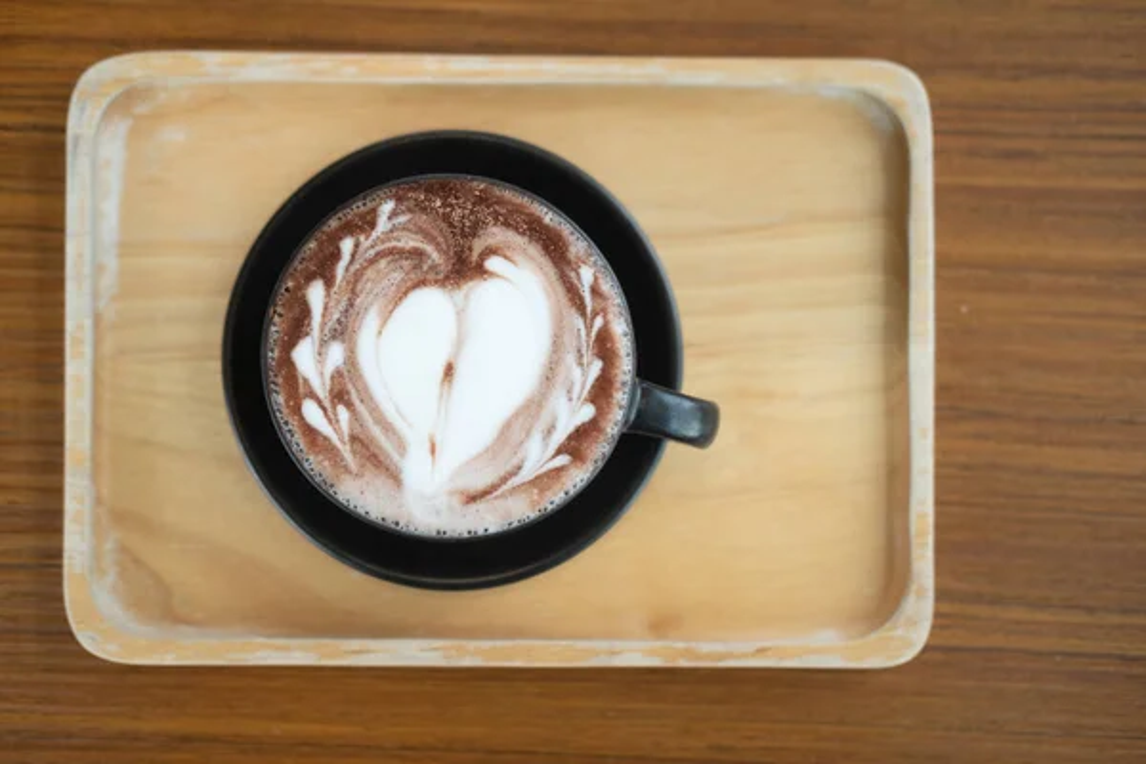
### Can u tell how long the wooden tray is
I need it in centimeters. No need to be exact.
28 cm

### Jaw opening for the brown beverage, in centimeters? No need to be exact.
11 cm

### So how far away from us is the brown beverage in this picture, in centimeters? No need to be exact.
50 cm

